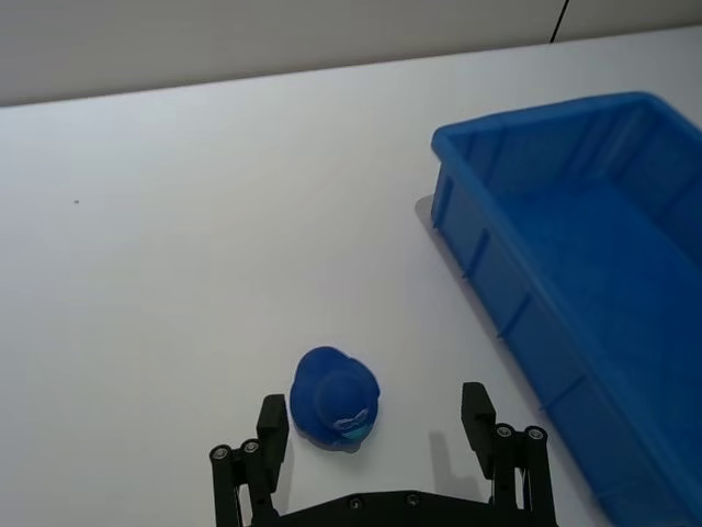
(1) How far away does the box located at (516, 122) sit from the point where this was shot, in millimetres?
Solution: Roughly 275 millimetres
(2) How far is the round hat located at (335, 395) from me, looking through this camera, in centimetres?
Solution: Roughly 20.2 centimetres
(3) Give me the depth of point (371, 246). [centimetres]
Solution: Roughly 29.9 centimetres
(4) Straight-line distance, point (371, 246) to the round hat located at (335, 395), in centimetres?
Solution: Roughly 12.3 centimetres
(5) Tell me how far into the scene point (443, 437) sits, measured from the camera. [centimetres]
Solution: Roughly 22.9 centimetres
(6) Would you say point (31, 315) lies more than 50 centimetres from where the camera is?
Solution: No
